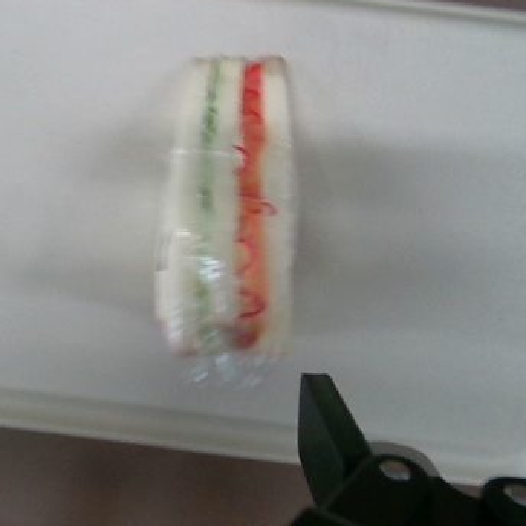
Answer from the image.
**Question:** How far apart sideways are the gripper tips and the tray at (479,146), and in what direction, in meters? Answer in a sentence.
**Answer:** The side offset from the fingertips to the tray at (479,146) works out to 0.168 meters right.

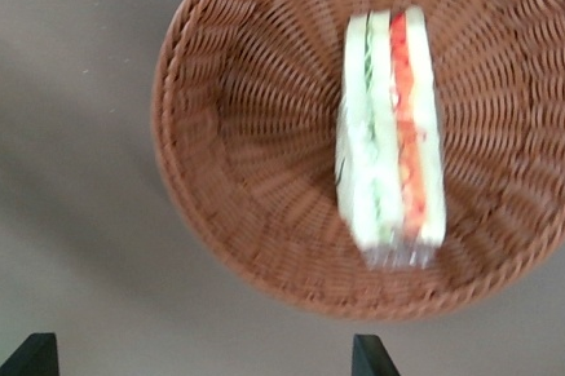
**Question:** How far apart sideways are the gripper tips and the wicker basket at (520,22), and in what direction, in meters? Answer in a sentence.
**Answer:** The side offset from the fingertips to the wicker basket at (520,22) works out to 0.188 meters right.

